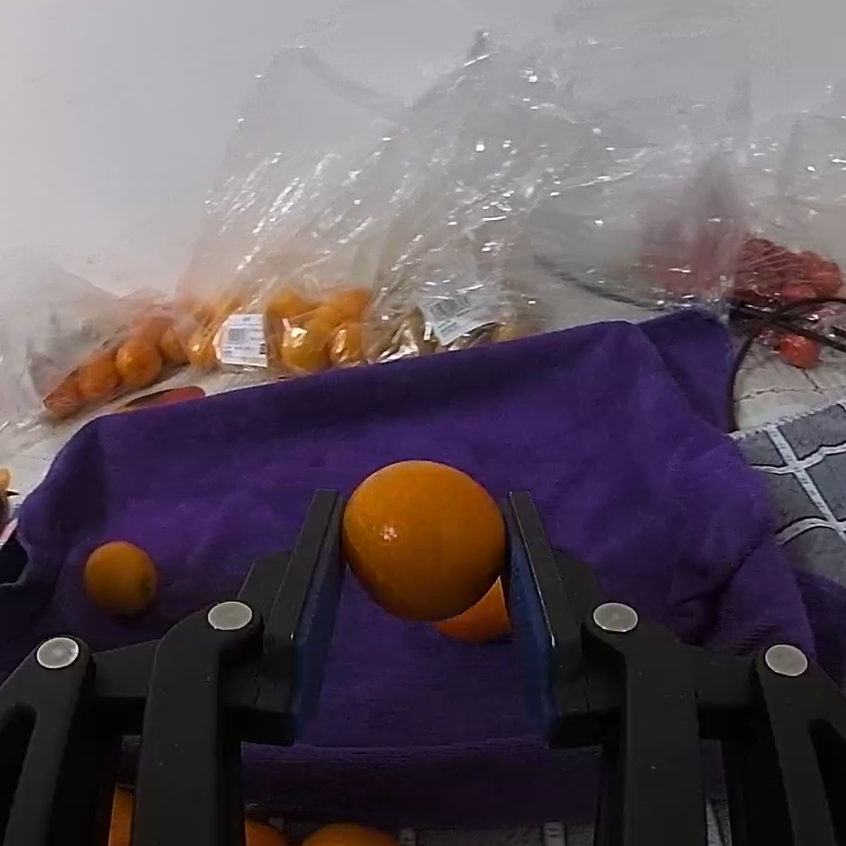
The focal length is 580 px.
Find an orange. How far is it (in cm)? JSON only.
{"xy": [424, 536], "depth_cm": 10.0}
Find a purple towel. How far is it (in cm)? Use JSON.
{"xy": [601, 418], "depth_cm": 25.9}
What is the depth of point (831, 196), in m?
0.296
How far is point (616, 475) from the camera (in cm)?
23.2
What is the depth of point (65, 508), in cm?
26.7
